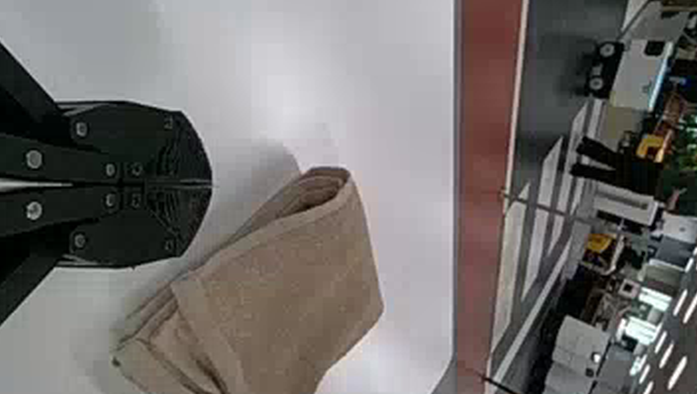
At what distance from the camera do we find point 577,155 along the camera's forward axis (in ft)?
19.076

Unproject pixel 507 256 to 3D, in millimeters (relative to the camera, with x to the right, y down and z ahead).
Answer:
(1640, 608, 4395)

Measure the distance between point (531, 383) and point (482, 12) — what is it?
8.610 meters

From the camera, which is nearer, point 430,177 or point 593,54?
point 430,177

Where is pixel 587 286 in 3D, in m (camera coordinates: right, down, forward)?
(4.747, 1.769, 8.456)

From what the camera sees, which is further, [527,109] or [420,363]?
[527,109]

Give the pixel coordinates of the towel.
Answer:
[280,295]

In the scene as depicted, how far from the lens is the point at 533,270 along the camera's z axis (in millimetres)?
5741

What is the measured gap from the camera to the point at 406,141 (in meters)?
0.481

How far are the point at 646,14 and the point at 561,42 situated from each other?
14.767 feet

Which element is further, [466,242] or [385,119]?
[466,242]

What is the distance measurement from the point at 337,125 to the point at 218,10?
14.7 centimetres

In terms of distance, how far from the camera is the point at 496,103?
287.0 cm

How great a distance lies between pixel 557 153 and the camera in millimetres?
4787

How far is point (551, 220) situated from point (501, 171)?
2.770 metres

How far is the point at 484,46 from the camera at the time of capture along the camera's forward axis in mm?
2452

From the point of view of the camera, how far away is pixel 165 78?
0.258 m

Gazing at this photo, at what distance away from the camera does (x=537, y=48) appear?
320.9 centimetres
